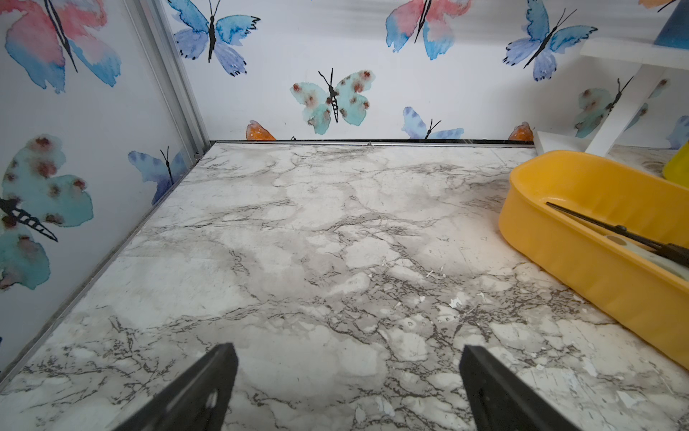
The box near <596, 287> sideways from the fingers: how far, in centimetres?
21.4 centimetres to the right

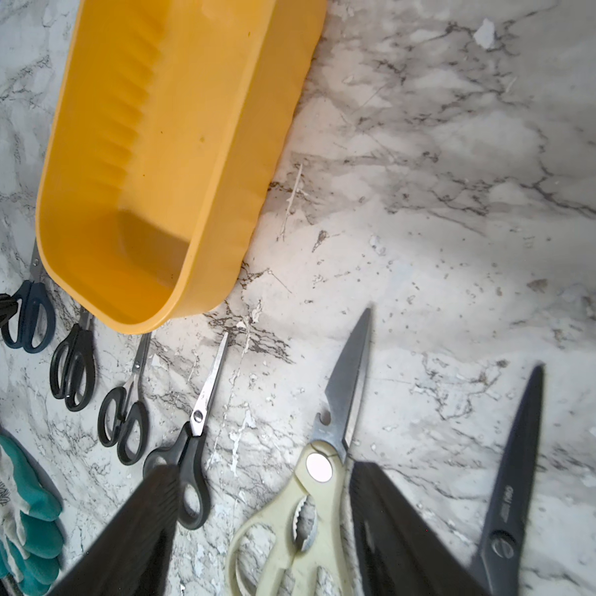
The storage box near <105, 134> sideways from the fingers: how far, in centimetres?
11.6 centimetres to the left

